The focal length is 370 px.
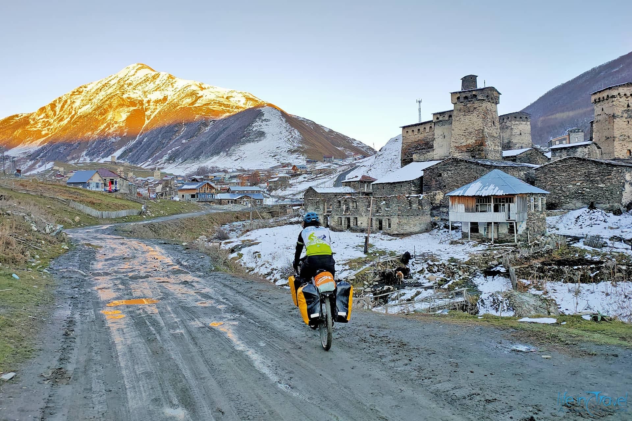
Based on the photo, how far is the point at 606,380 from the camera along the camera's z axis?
4512 mm

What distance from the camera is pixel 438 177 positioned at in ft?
130

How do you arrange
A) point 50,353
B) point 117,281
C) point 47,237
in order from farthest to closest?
point 47,237 > point 117,281 > point 50,353

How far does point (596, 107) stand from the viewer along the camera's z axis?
49.8m

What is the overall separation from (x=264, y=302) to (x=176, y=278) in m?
5.21

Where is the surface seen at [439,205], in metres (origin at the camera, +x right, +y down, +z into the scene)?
(13.00, -0.50, 38.59)

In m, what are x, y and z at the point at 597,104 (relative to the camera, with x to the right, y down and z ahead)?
(37.62, -14.14, 48.91)

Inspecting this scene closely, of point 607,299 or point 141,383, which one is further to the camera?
point 607,299

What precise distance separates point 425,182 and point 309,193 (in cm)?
1578

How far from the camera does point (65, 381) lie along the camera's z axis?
4.75m

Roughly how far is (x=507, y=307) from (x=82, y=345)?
14.3m

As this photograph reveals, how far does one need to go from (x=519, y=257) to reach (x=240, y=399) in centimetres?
2350

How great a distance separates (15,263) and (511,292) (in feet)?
62.6

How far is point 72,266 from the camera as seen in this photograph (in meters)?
15.0

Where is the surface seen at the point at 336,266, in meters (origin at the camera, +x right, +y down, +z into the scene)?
(1.33, 3.55, 23.28)

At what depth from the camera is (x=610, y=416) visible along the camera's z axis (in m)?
3.75

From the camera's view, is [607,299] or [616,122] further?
[616,122]

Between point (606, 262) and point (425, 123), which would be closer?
point (606, 262)

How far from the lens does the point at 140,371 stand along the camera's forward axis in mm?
5129

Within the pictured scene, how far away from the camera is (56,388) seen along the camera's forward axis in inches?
178

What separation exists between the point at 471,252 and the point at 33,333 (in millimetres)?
24558

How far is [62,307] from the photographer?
28.8 ft

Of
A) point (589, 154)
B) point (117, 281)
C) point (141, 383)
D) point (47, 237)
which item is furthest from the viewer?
point (589, 154)
